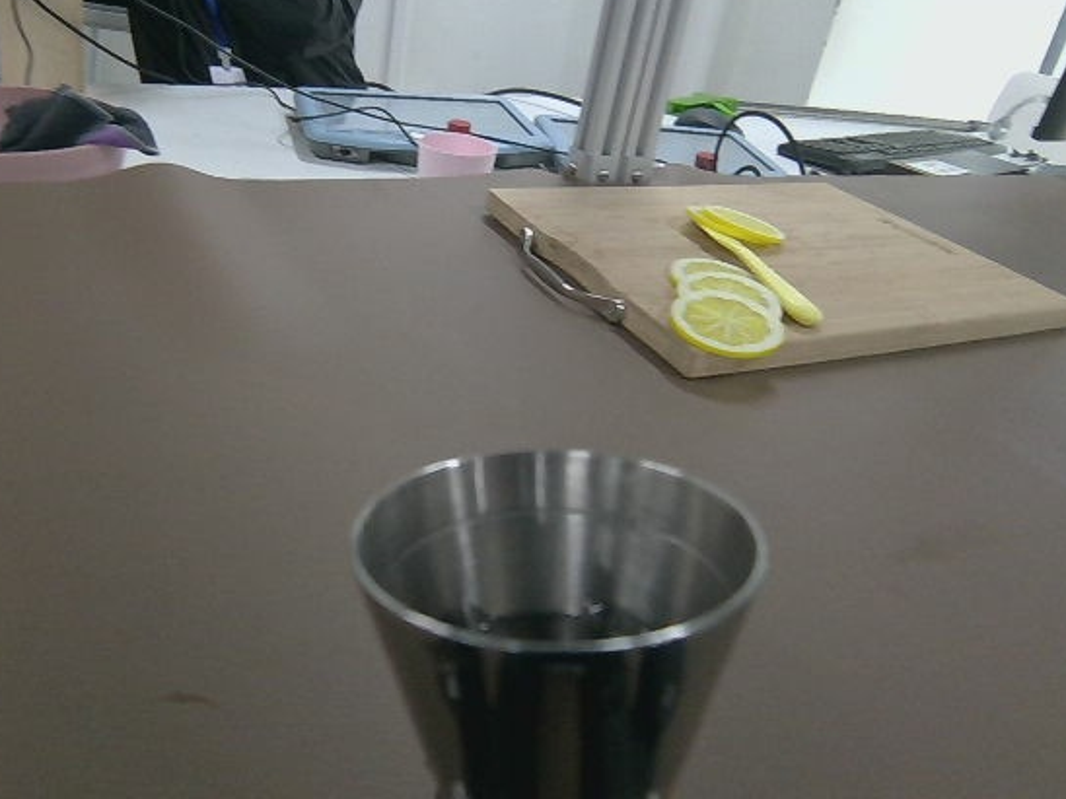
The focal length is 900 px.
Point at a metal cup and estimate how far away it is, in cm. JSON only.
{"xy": [557, 595], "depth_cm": 12.5}
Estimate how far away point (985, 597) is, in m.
0.34
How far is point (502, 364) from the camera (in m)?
0.45
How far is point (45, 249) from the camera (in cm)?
49.0
